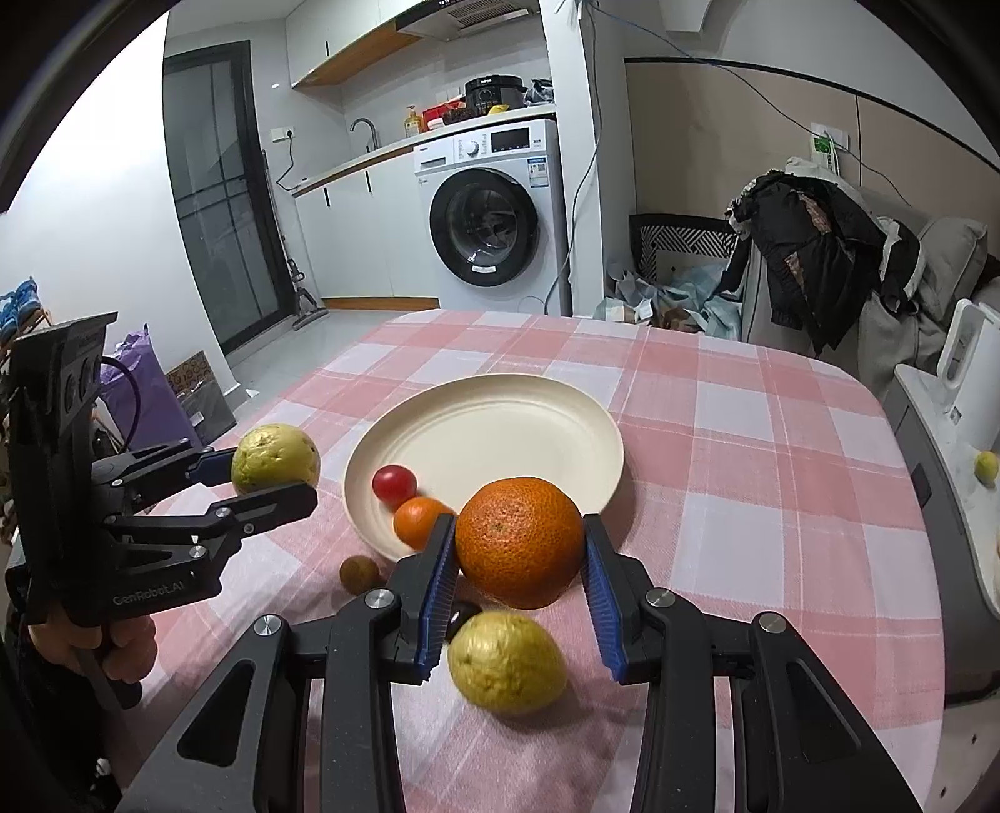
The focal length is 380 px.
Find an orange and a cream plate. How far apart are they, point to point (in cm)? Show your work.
Orange: at (519, 531), depth ≈ 10.4 cm
Cream plate: at (470, 433), depth ≈ 31.8 cm
Offset across the image ≈ 4.7 cm
Depth offset = 31.8 − 10.4 = 21.4 cm
Distance = √(offset across the image² + depth offset²) = √(4.7² + 21.4²) = 21.9 cm
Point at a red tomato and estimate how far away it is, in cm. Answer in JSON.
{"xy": [394, 484], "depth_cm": 25.1}
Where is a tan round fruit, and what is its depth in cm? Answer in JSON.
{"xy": [272, 453], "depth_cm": 16.0}
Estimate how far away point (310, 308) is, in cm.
228.6
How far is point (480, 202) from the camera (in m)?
1.388
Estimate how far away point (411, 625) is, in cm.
7.2
